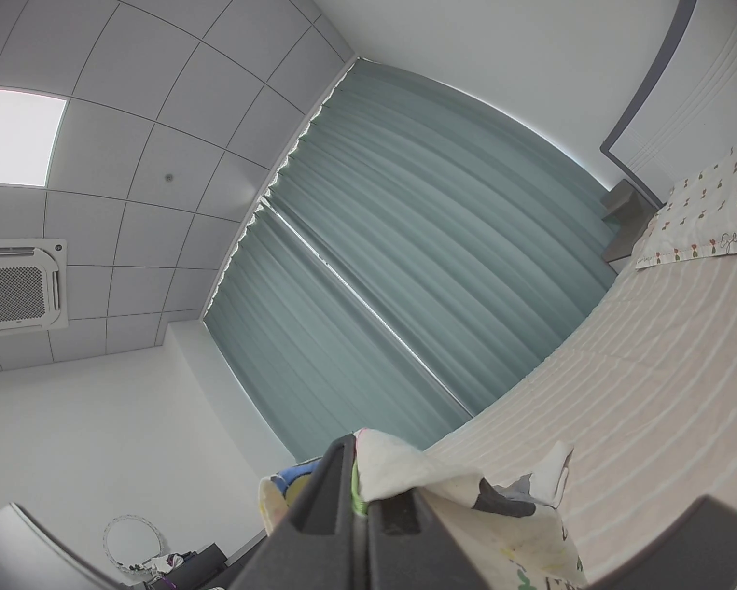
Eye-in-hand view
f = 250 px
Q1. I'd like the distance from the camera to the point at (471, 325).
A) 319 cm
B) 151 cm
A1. B

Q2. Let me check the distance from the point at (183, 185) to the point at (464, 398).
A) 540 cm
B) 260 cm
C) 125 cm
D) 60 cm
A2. B

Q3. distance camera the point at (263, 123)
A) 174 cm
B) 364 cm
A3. A

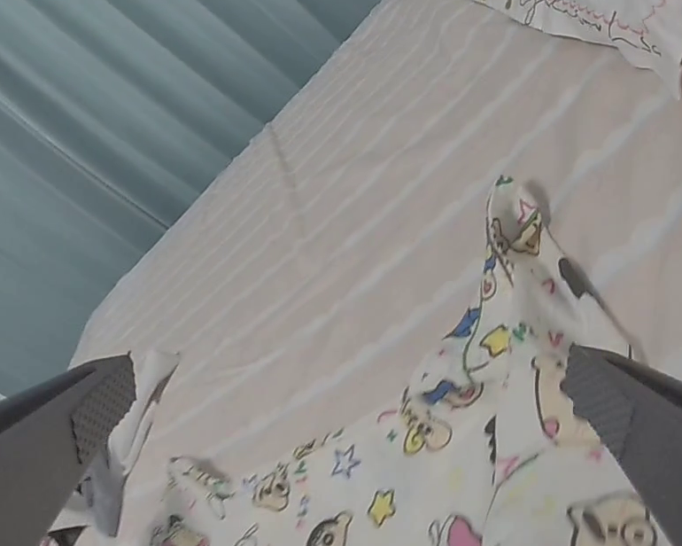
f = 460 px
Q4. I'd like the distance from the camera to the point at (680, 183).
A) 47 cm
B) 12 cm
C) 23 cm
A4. C

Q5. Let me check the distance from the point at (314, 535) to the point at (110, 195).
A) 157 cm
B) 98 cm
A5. A

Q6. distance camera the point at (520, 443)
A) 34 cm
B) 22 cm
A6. B

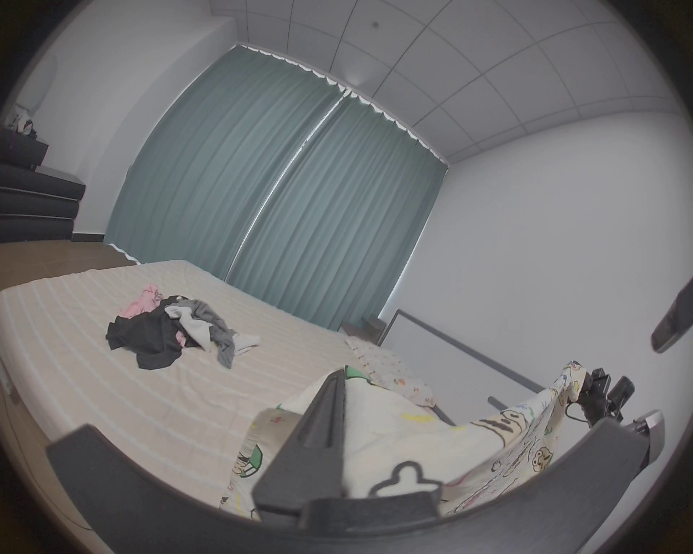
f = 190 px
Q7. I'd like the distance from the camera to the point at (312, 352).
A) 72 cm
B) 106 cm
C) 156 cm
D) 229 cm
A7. B

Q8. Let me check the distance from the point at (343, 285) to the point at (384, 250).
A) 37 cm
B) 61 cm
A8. B

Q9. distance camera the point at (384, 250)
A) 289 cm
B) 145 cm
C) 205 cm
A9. C

